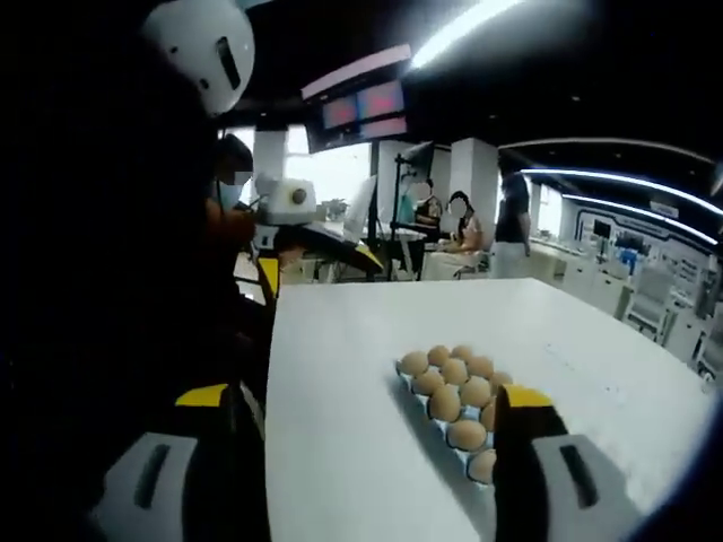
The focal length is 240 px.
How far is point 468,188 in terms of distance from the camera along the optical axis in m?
3.821

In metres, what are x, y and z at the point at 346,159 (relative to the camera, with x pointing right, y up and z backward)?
(-0.357, 2.345, -4.227)

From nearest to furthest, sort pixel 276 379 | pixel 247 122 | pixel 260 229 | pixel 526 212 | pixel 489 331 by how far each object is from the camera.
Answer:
pixel 260 229 < pixel 276 379 < pixel 489 331 < pixel 526 212 < pixel 247 122

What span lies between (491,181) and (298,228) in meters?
4.765

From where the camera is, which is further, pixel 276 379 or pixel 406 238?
pixel 406 238

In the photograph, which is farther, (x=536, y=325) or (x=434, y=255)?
(x=434, y=255)

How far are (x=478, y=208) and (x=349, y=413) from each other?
451.4 centimetres

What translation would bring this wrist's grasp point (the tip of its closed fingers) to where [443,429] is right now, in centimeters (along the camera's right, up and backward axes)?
(7.7, -11.3, -8.9)

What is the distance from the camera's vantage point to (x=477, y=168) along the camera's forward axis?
3680 mm

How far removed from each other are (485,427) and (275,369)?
12.50 inches

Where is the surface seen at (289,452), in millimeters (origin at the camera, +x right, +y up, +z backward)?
(-84, -195, -206)

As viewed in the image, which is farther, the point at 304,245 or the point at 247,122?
the point at 247,122

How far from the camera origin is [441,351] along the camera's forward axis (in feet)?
1.131

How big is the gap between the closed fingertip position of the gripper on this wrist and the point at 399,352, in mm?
306

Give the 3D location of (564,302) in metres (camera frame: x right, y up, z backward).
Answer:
(0.807, -0.092, -0.703)

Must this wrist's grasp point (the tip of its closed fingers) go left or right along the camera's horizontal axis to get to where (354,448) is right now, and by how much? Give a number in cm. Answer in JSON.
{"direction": "left", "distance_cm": 2.3}

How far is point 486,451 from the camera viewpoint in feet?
0.554

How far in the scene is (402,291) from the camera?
2.390 ft

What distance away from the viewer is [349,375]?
352mm

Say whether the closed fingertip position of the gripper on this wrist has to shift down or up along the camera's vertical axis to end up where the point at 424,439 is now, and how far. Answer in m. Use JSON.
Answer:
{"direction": "down", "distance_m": 0.141}

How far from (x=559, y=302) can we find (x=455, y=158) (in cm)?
428.3

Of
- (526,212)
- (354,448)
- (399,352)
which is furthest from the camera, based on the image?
(526,212)

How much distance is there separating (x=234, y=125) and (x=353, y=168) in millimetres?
2563

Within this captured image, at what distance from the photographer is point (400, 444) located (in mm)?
229

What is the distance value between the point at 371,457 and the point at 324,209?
3279mm

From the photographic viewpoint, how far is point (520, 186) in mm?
1431

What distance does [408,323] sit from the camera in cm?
53.4
